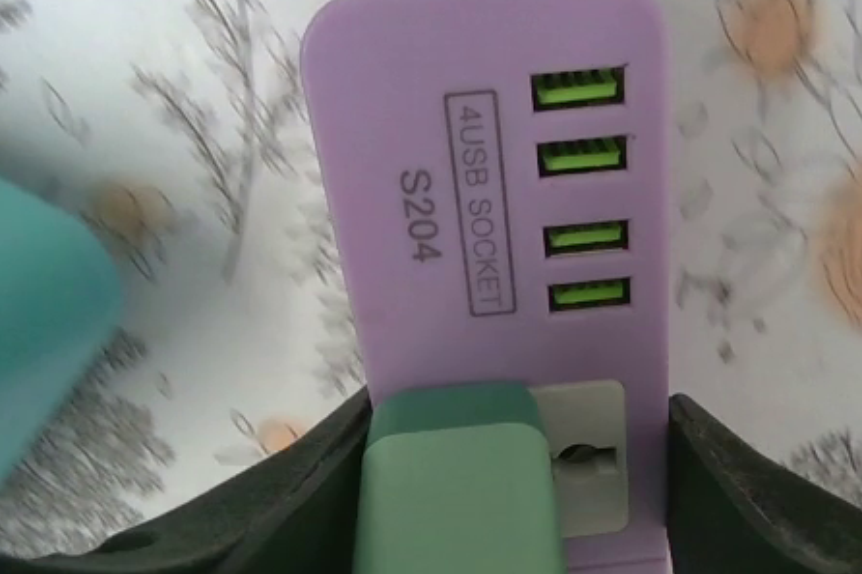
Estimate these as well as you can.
**Estimate how far the green plug located at (457, 563) sits to the left or right of the gripper tips.**
left: 0.009 m

**Distance from the end of the fingers to the purple socket located at (480, 138), please.**
0.062 m

